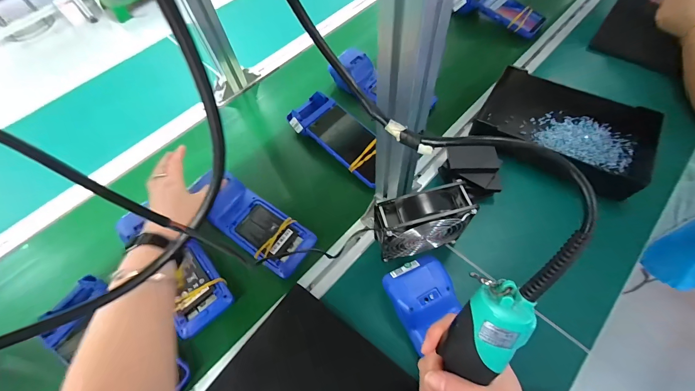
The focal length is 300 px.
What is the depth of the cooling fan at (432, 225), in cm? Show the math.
Edges: (374, 234), (478, 206)
Real size ≈ 14.8 cm
Size in pixels = √((478 − 374)² + (234 − 206)²) = 108 px
Distance from the camera = focal length × real size ÷ size in pixels = 300 × 14.8 ÷ 108 = 41.1 cm
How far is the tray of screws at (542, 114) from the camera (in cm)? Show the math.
Edges: (479, 110), (655, 164)
Real size ≈ 31.5 cm
Size in pixels = √((655 − 479)² + (164 − 110)²) = 184 px
Distance from the camera = focal length × real size ÷ size in pixels = 300 × 31.5 ÷ 184 = 51.4 cm
